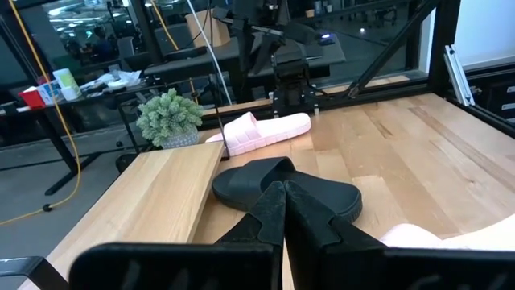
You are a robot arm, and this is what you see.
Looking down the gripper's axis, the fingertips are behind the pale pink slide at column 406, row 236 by 7.7 centimetres.
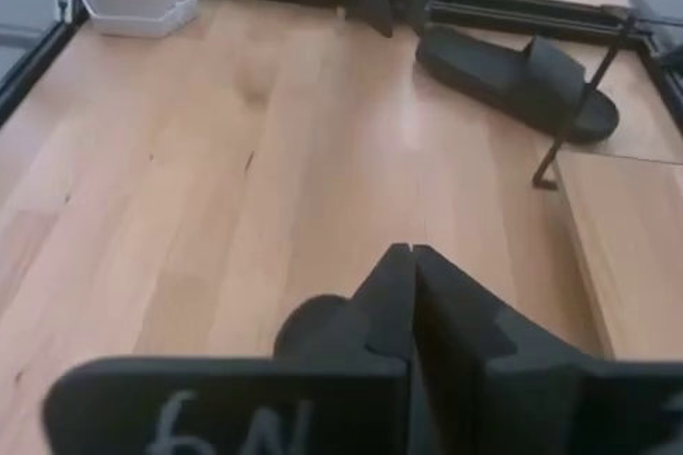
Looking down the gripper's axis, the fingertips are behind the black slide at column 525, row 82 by 40.1 centimetres.
